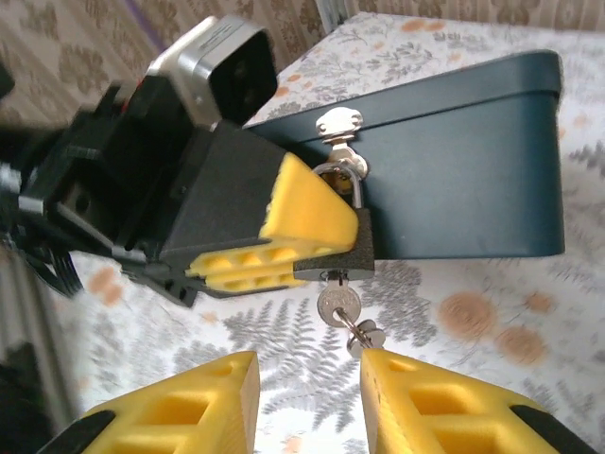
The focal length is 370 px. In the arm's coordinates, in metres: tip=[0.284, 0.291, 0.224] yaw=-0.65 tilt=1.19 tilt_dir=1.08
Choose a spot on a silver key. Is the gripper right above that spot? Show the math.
Silver key: at (337, 305)
Going straight down, the gripper lands: below the picture
Gap right in the picture ≈ 0.000 m
Gap up in the picture ≈ 0.034 m
Picture right, in the arm's axes = (cos(yaw), sin(yaw)) = (cos(-0.65), sin(-0.65)) = (0.796, -0.605)
Picture up, in the arm's axes = (-sin(yaw), cos(yaw)) = (0.605, 0.796)
Move = gap right × picture right + gap up × picture up = 0.000 × (0.796, -0.605) + 0.034 × (0.605, 0.796) = (0.021, 0.027) m
Goal = tip + move = (0.284, 0.291) + (0.021, 0.027) = (0.305, 0.318) m
Distance to move = √(0.021² + 0.027²) = 0.034 m
Lined up (within 0.02 m)? 0.034 ≥ 0.02, so no
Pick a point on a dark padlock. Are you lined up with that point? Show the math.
Dark padlock: at (365, 249)
Going straight down, the gripper lands: below the picture
Gap right in the picture ≈ 0.013 m
Gap up in the picture ≈ 0.052 m
Picture right, in the arm's axes = (cos(yaw), sin(yaw)) = (cos(-0.65), sin(-0.65)) = (0.796, -0.605)
Picture up, in the arm's axes = (-sin(yaw), cos(yaw)) = (0.605, 0.796)
Move = gap right × picture right + gap up × picture up = 0.013 × (0.796, -0.605) + 0.052 × (0.605, 0.796) = (0.042, 0.034) m
Goal = tip + move = (0.284, 0.291) + (0.042, 0.034) = (0.326, 0.325) m
Distance to move = √(0.042² + 0.034²) = 0.054 m
Lined up (within 0.02 m)? 0.054 ≥ 0.02, so no
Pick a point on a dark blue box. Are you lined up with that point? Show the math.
Dark blue box: at (463, 170)
Going straight down, the gripper lands: below the picture
Gap right in the picture ≈ 0.057 m
Gap up in the picture ≈ 0.076 m
Picture right, in the arm's axes = (cos(yaw), sin(yaw)) = (cos(-0.65), sin(-0.65)) = (0.796, -0.605)
Picture up, in the arm's axes = (-sin(yaw), cos(yaw)) = (0.605, 0.796)
Move = gap right × picture right + gap up × picture up = 0.057 × (0.796, -0.605) + 0.076 × (0.605, 0.796) = (0.091, 0.026) m
Goal = tip + move = (0.284, 0.291) + (0.091, 0.026) = (0.375, 0.317) m
Distance to move = √(0.091² + 0.026²) = 0.095 m
Lined up (within 0.02 m)? 0.095 ≥ 0.02, so no
